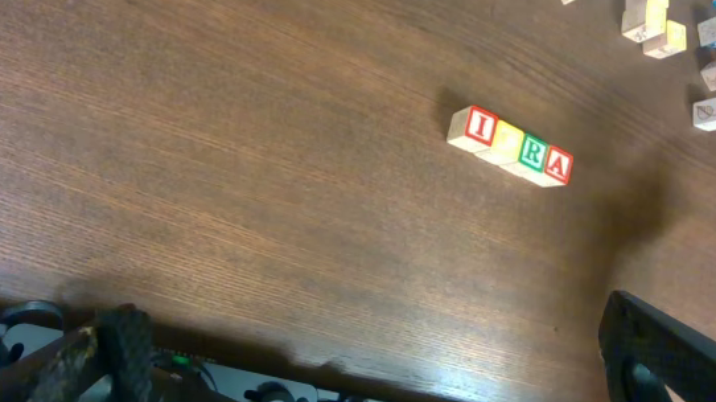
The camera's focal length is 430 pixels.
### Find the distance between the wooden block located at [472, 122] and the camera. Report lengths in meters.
Approximately 0.379 m.

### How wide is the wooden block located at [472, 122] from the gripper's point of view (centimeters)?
Around 3.9 cm, I'd say.

